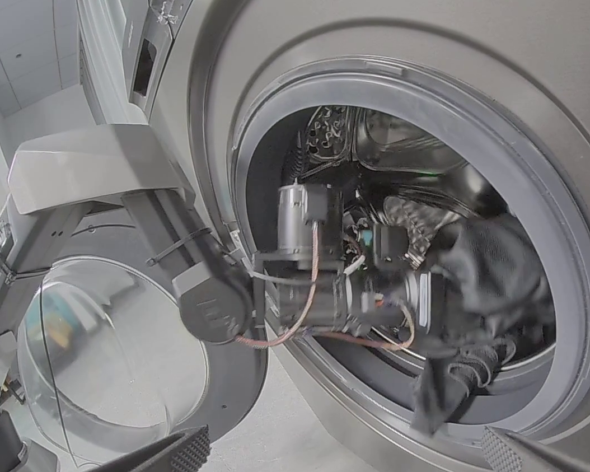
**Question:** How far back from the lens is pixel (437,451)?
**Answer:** 23.7 cm

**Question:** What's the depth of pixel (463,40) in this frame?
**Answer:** 8.7 cm

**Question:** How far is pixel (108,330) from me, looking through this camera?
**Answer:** 36.7 cm

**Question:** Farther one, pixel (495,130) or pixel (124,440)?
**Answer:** Pixel (124,440)

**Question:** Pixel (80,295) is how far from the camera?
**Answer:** 35.2 cm

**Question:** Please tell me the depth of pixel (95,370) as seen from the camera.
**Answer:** 38.1 cm

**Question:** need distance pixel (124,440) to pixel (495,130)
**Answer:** 64.3 cm

